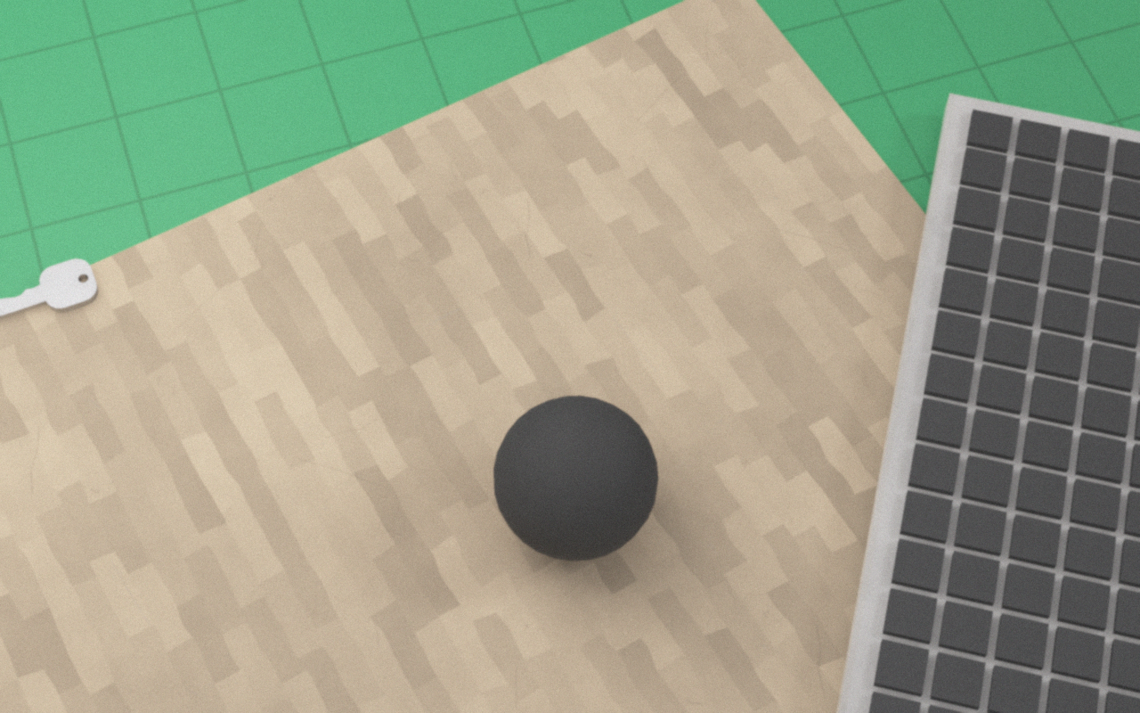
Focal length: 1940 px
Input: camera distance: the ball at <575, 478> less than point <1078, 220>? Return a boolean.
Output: True
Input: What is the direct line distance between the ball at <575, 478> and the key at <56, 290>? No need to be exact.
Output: 225mm.
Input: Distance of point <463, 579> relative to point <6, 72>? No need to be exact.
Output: 292mm.
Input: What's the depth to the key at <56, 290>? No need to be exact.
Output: 727mm.
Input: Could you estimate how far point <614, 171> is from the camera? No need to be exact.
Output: 763mm.
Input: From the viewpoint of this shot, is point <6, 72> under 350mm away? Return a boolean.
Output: False
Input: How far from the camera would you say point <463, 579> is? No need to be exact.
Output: 676mm.
